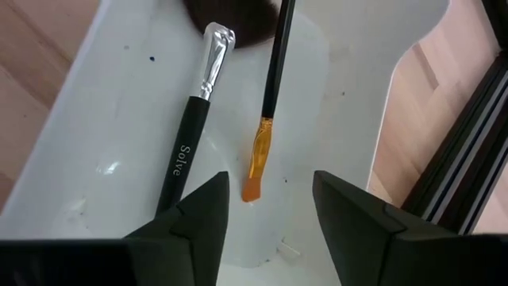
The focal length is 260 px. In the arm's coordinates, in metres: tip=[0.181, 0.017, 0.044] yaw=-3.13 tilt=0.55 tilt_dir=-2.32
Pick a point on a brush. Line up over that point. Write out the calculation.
Brush: at (251, 194)
Spot straight below the gripper: (234, 173)
Error right in the picture ≈ 0.011 m
Error up in the picture ≈ -0.013 m
Picture right, in the arm's axes = (cos(yaw), sin(yaw)) = (cos(-3.13), sin(-3.13)) = (-1.000, -0.012)
Picture up, in the arm's axes = (-sin(yaw), cos(yaw)) = (0.012, -1.000)
Move = error right * picture right + error up * picture up = 0.011 * (-1.000, -0.012) + (-0.013) * (0.012, -1.000) = (-0.011, 0.013) m
New position = tip + move = (0.181, 0.017) + (-0.011, 0.013) = (0.170, 0.030) m
Distance to move = sqrt((-0.011)^2 + 0.013^2) = 0.017 m
Lined up before moving (within 0.02 m)? 0.017 < 0.02, so yes
